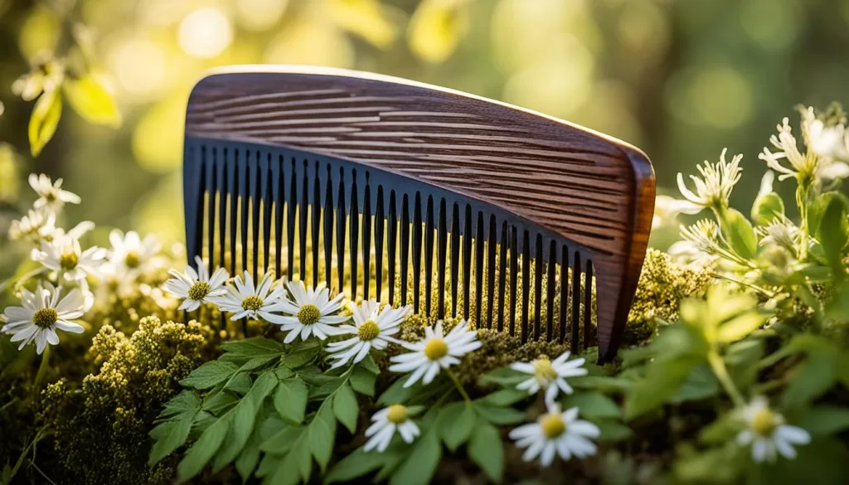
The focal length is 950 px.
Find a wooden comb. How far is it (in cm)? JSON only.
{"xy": [418, 199], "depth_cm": 29.7}
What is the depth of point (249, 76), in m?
0.336
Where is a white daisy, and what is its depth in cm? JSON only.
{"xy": [556, 437], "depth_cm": 23.4}
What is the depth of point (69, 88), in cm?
37.3
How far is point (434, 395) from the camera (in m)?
0.270
